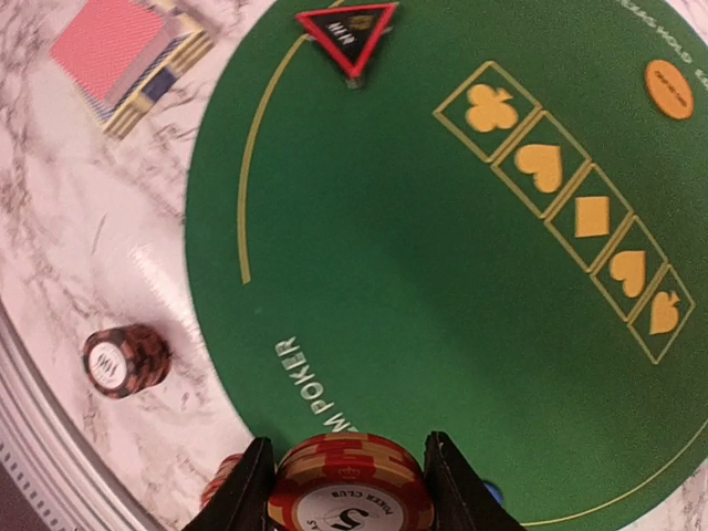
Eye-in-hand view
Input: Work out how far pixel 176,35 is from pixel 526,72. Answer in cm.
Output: 22.3
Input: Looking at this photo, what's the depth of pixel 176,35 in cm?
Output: 19.7
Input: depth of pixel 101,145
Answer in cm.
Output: 22.0
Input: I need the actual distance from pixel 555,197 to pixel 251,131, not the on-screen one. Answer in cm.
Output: 18.5
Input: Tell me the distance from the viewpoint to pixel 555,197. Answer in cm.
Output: 20.1
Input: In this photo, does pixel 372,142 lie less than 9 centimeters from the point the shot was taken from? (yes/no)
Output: no
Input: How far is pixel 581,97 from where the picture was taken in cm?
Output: 20.0
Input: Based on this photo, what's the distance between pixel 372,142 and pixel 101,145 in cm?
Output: 18.6
